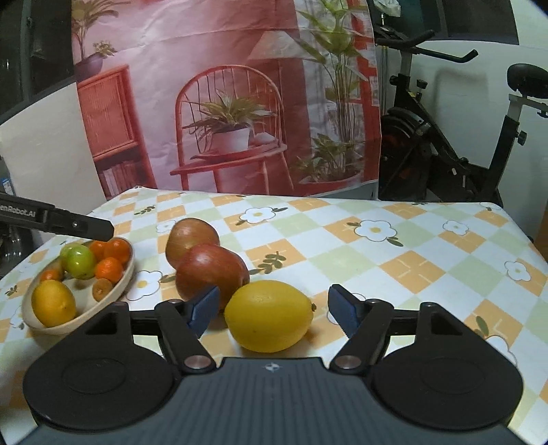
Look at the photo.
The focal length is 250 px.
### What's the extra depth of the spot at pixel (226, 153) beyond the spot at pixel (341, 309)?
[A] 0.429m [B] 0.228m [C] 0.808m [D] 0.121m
C

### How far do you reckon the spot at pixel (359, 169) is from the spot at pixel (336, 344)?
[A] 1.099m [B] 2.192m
A

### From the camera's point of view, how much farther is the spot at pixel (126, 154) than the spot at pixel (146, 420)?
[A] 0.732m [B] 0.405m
A

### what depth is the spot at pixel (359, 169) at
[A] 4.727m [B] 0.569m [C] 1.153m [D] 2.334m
C

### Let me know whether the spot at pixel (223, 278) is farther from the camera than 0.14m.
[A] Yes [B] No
A

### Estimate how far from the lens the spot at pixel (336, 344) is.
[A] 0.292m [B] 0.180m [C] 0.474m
B

